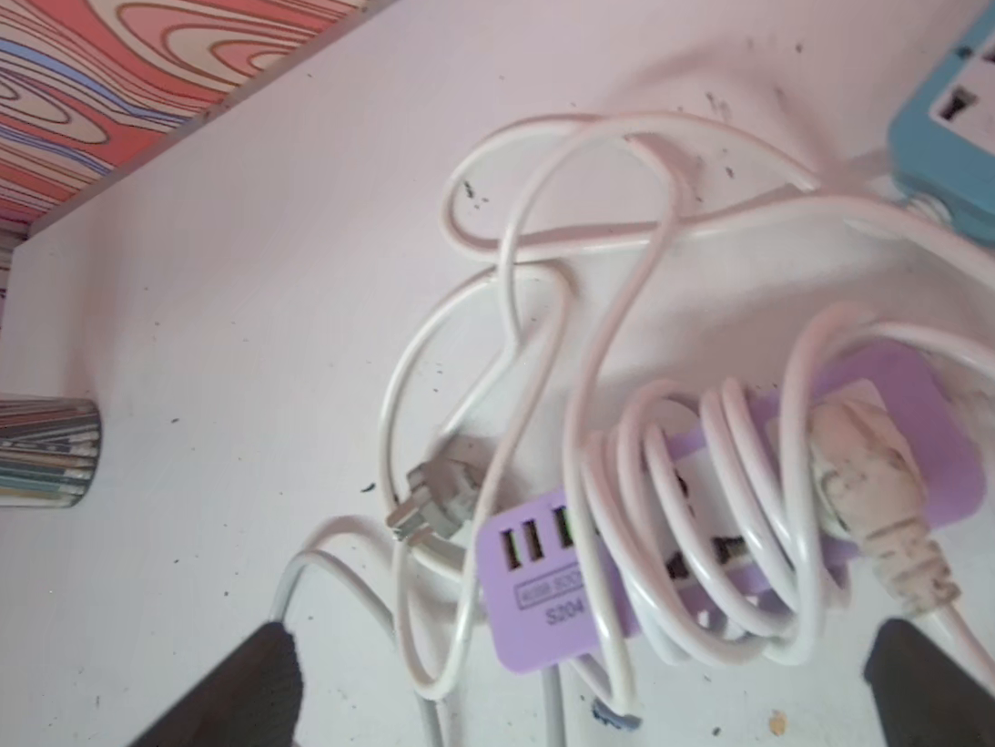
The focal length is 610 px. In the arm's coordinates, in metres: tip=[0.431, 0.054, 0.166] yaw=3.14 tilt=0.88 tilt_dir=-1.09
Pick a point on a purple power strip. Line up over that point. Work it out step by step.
Purple power strip: at (528, 561)
Spot straight below the gripper: (754, 586)
Gap right in the picture: about -0.078 m
Gap up in the picture: about 0.003 m
Picture right, in the arm's axes = (cos(yaw), sin(yaw)) = (cos(3.14), sin(3.14)) = (-1.000, 0.002)
Picture up, in the arm's axes = (-sin(yaw), cos(yaw)) = (-0.002, -1.000)
Move = gap right * picture right + gap up * picture up = -0.078 * (-1.000, 0.002) + 0.003 * (-0.002, -1.000) = (0.078, -0.003) m
Goal = tip + move = (0.431, 0.054) + (0.078, -0.003) = (0.509, 0.051) m
Length of the move = sqrt(0.078^2 + (-0.003)^2) = 0.078 m
Lined up to begin with (within 0.02 m)? 0.078 >= 0.02, so no
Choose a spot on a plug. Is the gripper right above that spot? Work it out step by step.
Plug: at (868, 481)
Spot straight below the gripper: (754, 586)
Gap right in the picture: about 0.036 m
Gap up in the picture: about 0.026 m
Picture right, in the arm's axes = (cos(yaw), sin(yaw)) = (cos(3.14), sin(3.14)) = (-1.000, 0.002)
Picture up, in the arm's axes = (-sin(yaw), cos(yaw)) = (-0.002, -1.000)
Move = gap right * picture right + gap up * picture up = 0.036 * (-1.000, 0.002) + 0.026 * (-0.002, -1.000) = (-0.036, -0.026) m
Goal = tip + move = (0.431, 0.054) + (-0.036, -0.026) = (0.395, 0.028) m
Length of the move = sqrt((-0.036)^2 + (-0.026)^2) = 0.044 m
Lined up (within 0.02 m)? 0.044 >= 0.02, so no
